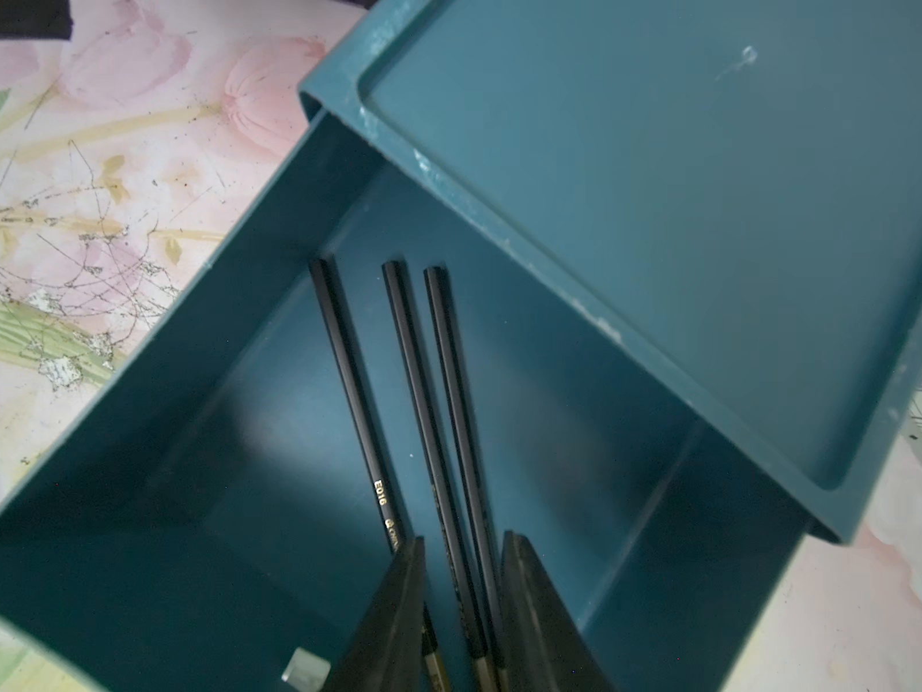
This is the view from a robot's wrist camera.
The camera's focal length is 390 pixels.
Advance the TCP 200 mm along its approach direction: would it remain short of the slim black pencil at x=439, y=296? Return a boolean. False
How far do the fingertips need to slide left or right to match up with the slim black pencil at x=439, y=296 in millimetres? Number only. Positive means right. -10
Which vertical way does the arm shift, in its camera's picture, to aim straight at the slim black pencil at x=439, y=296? up
